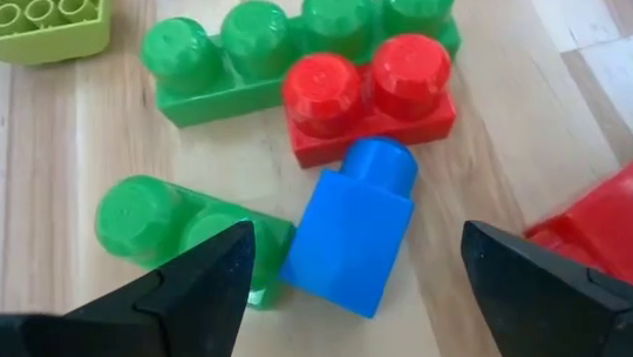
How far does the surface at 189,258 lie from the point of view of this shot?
8.0 cm
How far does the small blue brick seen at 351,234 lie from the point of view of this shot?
11.8 cm
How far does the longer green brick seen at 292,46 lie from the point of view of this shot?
14.6 cm
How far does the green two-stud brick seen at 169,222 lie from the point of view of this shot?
12.3 cm
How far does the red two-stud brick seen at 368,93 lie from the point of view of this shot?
14.0 cm
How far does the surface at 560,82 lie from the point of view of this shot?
15.7 cm
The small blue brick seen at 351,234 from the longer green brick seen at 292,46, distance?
7.6 cm
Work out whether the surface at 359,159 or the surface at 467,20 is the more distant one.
The surface at 467,20
